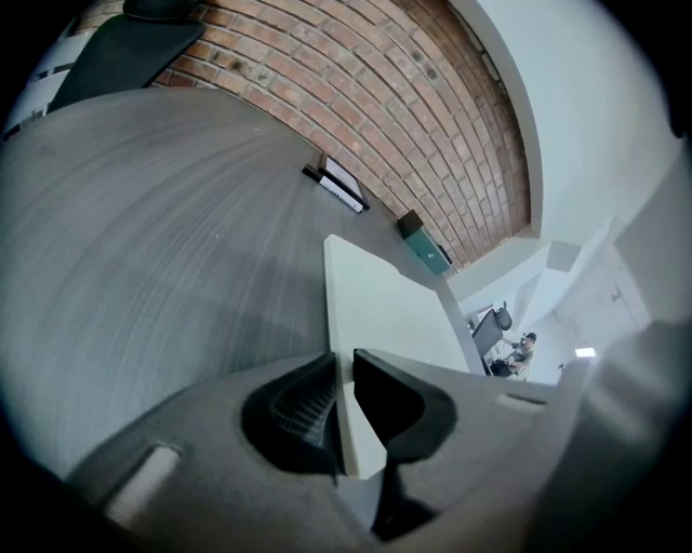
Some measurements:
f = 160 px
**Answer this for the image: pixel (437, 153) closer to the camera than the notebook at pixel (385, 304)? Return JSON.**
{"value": false}

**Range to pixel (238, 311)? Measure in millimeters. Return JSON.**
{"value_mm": 82}

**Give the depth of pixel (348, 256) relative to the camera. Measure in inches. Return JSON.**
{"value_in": 7.3}

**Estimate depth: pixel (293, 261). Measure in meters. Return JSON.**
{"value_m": 0.134}

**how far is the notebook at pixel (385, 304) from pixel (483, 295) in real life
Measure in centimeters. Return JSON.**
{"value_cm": 120.5}

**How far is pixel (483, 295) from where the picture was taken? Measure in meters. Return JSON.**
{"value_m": 0.940}

